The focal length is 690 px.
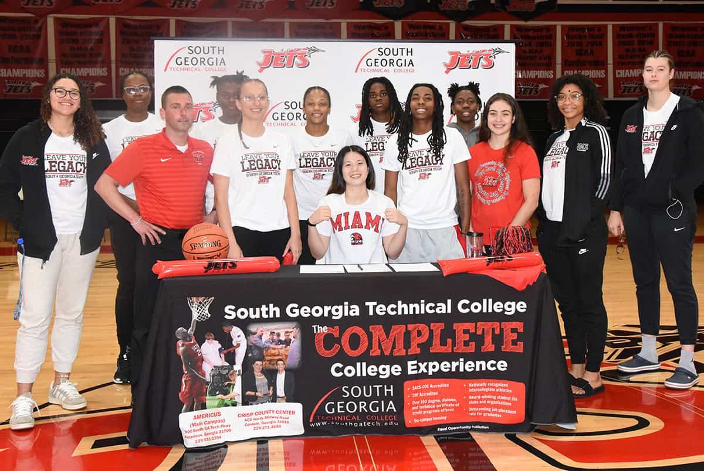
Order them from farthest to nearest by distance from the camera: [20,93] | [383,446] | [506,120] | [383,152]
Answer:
[20,93], [383,152], [506,120], [383,446]

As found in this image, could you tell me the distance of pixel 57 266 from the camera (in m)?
3.59

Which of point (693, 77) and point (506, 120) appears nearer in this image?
point (506, 120)

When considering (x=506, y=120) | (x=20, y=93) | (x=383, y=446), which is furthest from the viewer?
(x=20, y=93)

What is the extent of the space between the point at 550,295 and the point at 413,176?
3.88 ft

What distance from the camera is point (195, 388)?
3.09m

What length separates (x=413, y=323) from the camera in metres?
3.18

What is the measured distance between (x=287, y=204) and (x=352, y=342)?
1.07 m

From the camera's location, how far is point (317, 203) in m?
4.74

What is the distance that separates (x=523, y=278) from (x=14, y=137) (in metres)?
2.65

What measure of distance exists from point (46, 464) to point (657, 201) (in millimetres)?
3442

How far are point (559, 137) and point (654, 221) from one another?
76 centimetres

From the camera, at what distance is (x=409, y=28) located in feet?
38.0

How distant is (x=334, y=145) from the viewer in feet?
15.4

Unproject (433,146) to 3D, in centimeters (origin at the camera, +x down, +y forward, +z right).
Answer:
(-53, 404, 48)

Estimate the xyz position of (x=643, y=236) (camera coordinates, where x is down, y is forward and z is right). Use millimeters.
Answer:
(5, 4117, 1743)

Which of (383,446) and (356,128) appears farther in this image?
(356,128)

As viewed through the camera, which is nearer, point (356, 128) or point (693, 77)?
point (356, 128)

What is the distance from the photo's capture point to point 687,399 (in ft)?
12.3

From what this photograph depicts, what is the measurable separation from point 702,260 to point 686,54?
5663 millimetres

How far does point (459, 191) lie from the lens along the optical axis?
13.5ft

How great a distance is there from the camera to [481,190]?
3.95 meters

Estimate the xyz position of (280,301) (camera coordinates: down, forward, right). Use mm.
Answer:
(299, 3123, -323)
